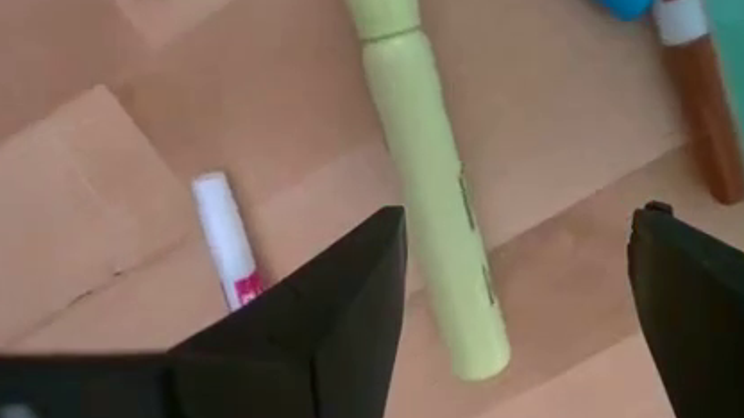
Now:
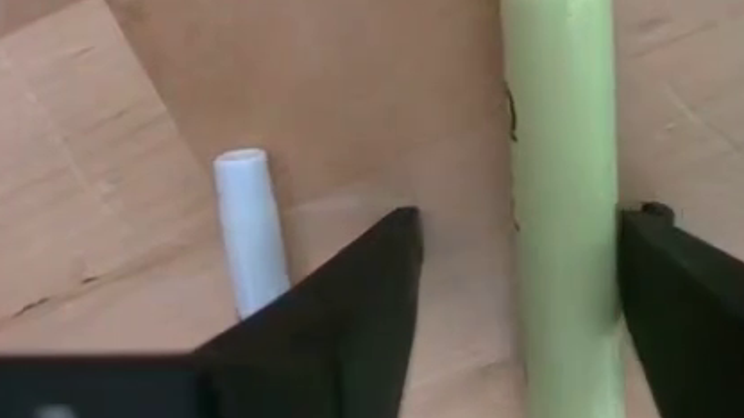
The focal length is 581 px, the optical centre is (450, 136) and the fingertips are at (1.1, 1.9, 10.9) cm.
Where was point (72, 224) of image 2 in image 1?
[102, 236]
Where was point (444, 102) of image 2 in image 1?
[339, 127]
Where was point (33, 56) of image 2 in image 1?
[64, 127]
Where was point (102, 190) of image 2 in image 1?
[119, 210]
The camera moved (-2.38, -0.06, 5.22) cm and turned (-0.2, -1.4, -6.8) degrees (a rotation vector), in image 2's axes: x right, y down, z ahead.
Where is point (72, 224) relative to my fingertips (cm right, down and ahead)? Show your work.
Match in image 1: (102, 236)
Lens distortion: small
With the camera's turn undone = (102, 236) rotated by (0.2, 1.4, 6.8) degrees = (112, 192)
Shift in x = 112 - 72 = 40 px
Pixels from centre = 112 - 450 = -338 px
Depth = (focal length · move right - pixels from centre · move ahead) / shift = (581 · (-2.38) - (-338) · 5.22) / 40 = (-1382.78 - (-1764.36)) / 40 = 381.58 / 40 = 9.5 cm
Right of the camera = (x - centre x) · depth / focal length = (72 - 450) · 9.5 / 581 = -6.2 cm
Down from the camera = (y - centre y) · depth / focal length = (224 - 136) · 9.5 / 581 = 1.4 cm
From the fingertips = (right, down, depth) - fingertips = (-6.2, 1.4, 9.5) - (1.1, 1.9, 10.9) = (-7.3, -0.5, -1.4) cm
Between the fingers? no
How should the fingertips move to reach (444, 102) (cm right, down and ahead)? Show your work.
Match in image 1: (339, 127)
Lens distortion: small
With the camera's turn undone = (339, 127) rotated by (0.2, 1.4, 6.8) degrees = (356, 113)
Shift in x = 356 - 444 = -88 px
Pixels from centre = 356 - 450 = -94 px
Depth = (focal length · move right - pixels from centre · move ahead) / shift = (581 · (-2.38) - (-94) · 5.22) / (-88) = (-1382.78 - (-490.68)) / (-88) = -892.1 / (-88) = 10.1 cm
Right of the camera = (x - centre x) · depth / focal length = (444 - 450) · 10.1 / 581 = -0.1 cm
Down from the camera = (y - centre y) · depth / focal length = (102 - 136) · 10.1 / 581 = -0.6 cm
From the fingertips = (right, down, depth) - fingertips = (-0.1, -0.6, 10.1) - (1.1, 1.9, 10.9) = (-1.2, -2.5, -0.8) cm
Between the fingers? no
